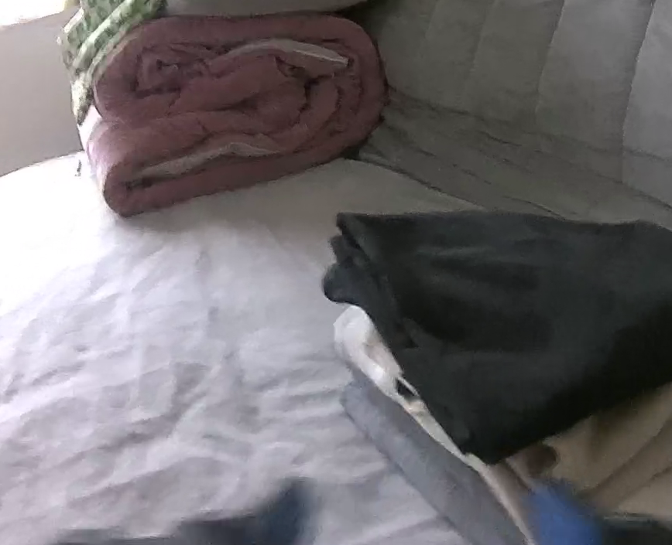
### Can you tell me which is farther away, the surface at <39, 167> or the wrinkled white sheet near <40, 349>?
The surface at <39, 167>

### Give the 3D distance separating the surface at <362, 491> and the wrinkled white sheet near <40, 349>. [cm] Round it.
38cm

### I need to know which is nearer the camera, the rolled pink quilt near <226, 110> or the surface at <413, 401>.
The surface at <413, 401>

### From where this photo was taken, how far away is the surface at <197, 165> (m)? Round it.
0.93m

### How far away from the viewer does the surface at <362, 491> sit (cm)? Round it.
35cm

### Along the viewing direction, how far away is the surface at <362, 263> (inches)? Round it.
11in

